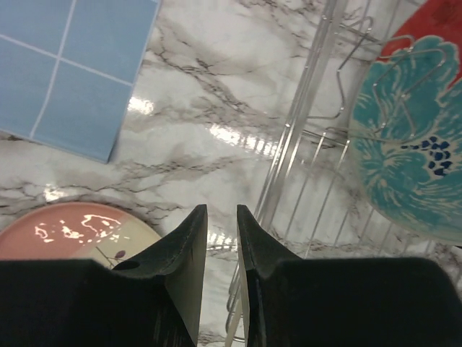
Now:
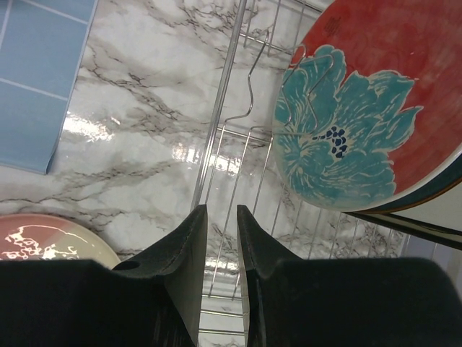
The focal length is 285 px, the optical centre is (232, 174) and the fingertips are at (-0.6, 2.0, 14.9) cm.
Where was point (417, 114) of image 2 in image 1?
out of view
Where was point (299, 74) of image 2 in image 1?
[389, 69]
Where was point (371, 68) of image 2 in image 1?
out of view
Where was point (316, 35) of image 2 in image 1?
[419, 22]
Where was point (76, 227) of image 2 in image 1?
[132, 219]
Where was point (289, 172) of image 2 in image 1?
[369, 183]
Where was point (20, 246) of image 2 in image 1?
[78, 235]
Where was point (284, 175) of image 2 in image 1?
[362, 185]
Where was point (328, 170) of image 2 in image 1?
[422, 188]
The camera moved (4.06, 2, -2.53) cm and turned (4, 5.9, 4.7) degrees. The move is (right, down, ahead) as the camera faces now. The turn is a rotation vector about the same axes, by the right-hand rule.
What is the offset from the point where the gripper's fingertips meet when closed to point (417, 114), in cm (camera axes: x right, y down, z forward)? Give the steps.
Match in image 1: out of view, so can't triangulate
Estimated depth ≈ 20.5 cm
Right of the camera ≈ 13.5 cm
Down from the camera ≈ -4.4 cm
From the fingertips = (right, down, depth) - fingertips = (13.5, -4.4, 20.5) - (-0.6, 2.0, 14.9) = (14.1, -6.4, 5.6) cm
Between the fingers? no
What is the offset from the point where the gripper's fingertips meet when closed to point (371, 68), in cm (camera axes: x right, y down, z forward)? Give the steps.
Match in image 1: out of view, so can't triangulate
Estimated depth ≈ 25.0 cm
Right of the camera ≈ 12.3 cm
Down from the camera ≈ -9.5 cm
From the fingertips = (right, down, depth) - fingertips = (12.3, -9.5, 25.0) - (-0.6, 2.0, 14.9) = (12.9, -11.5, 10.1) cm
Between the fingers? no
